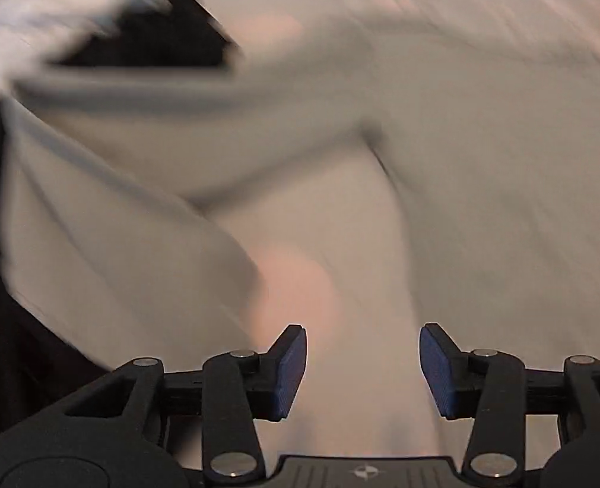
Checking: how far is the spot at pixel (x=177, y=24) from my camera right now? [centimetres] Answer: About 32.5 centimetres.
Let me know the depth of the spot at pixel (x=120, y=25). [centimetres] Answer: It's 30.0 centimetres away.
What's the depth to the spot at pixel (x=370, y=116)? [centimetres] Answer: Roughly 34.5 centimetres from the viewpoint.
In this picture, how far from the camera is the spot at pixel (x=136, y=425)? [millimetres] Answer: It's 71 millimetres away.
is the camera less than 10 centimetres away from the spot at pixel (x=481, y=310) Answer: nope
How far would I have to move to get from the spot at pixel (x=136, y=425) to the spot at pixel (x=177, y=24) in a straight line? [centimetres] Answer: The distance is about 33.8 centimetres.
